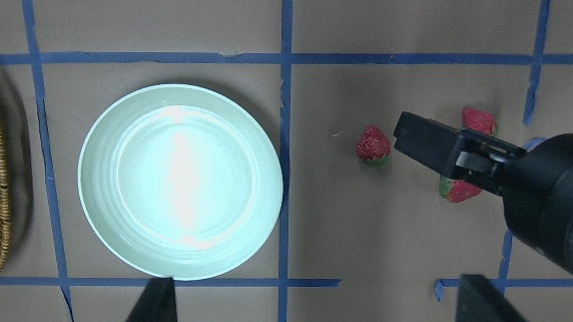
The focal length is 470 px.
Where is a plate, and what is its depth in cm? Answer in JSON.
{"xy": [180, 176], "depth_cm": 46.8}
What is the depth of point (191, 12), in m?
0.430
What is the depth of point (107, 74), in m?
0.446
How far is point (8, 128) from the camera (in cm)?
46.1
